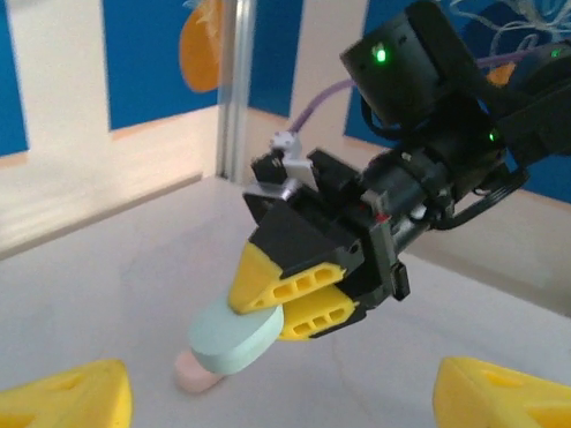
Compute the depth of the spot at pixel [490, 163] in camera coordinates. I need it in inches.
~11.6 inches.
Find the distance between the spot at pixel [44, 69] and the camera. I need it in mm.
~560 millimetres.
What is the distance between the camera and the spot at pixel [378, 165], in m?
~0.287 metres.
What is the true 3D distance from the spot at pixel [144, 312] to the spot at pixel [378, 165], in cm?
~35.2 centimetres.
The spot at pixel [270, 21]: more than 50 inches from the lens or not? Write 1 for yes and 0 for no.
0
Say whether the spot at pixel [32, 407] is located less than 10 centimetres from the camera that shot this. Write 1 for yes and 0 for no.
1
